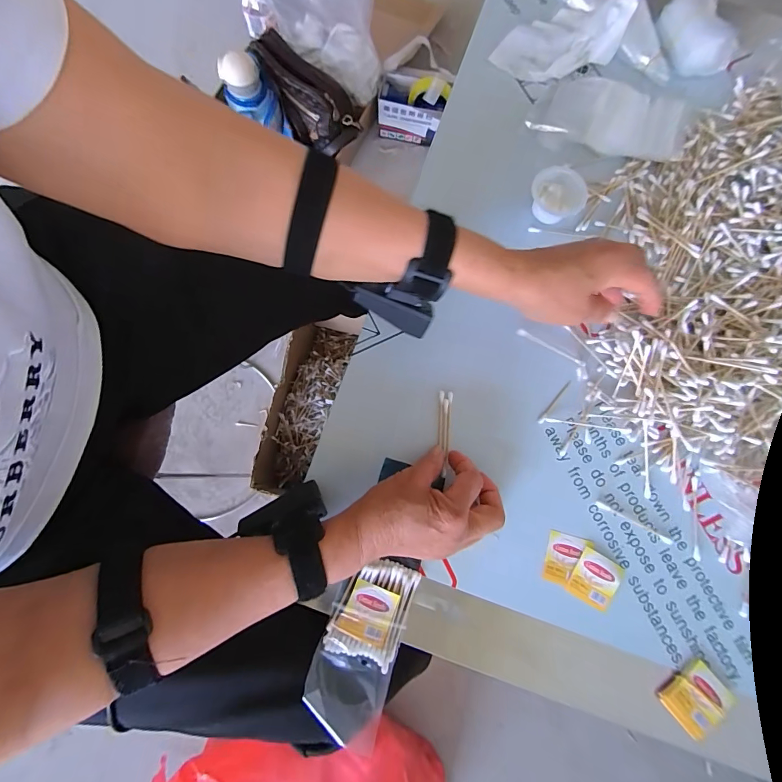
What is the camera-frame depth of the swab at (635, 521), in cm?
36.3
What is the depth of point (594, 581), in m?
0.351
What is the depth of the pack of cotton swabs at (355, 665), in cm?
32.5
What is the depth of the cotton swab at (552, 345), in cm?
38.4
